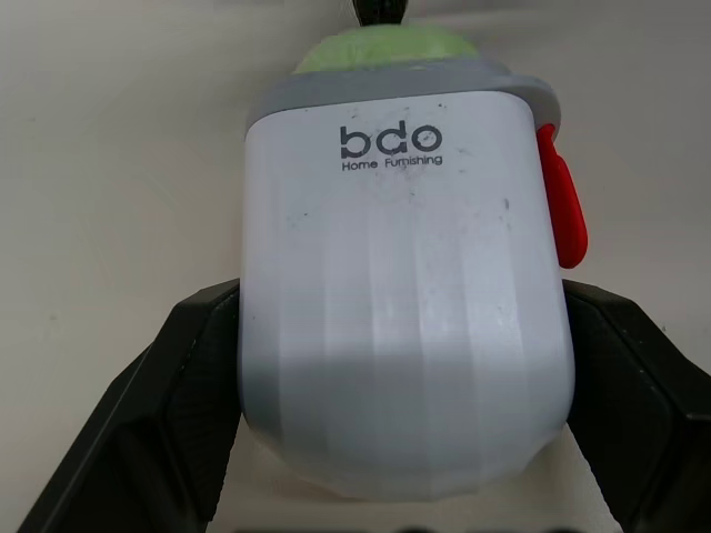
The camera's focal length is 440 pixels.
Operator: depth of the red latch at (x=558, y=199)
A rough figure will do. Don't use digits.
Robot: nine centimetres
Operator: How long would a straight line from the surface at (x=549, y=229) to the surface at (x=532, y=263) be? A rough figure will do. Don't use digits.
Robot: one centimetre
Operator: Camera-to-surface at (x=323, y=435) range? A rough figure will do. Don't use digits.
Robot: seven centimetres
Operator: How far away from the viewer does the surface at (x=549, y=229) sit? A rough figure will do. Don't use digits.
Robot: eight centimetres
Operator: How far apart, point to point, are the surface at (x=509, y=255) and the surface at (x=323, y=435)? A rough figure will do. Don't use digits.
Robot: four centimetres
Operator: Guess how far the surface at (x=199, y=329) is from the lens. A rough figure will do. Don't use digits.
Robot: seven centimetres
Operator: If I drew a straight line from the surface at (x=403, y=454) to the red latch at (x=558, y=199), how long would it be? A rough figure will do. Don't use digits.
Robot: six centimetres
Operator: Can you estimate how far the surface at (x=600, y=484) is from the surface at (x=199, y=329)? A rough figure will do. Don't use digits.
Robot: seven centimetres
